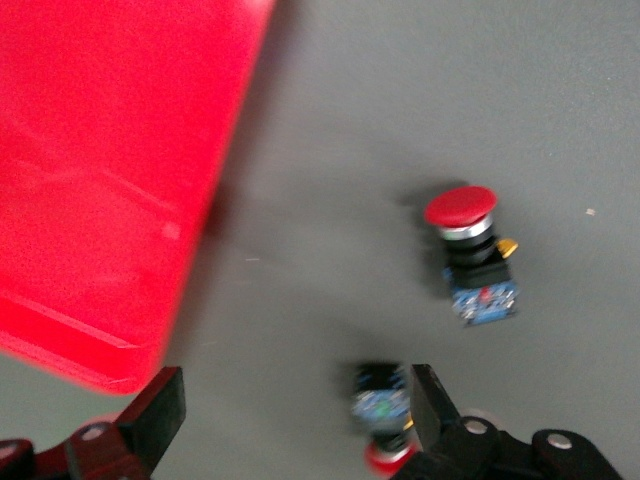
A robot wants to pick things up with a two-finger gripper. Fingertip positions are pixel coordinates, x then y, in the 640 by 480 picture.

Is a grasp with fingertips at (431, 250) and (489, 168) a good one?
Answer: No

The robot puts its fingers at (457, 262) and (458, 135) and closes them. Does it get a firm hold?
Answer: No

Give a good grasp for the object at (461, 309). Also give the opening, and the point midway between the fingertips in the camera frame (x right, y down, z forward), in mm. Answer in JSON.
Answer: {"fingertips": [[408, 284], [535, 208]], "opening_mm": 86, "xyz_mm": [89, 3, 236]}

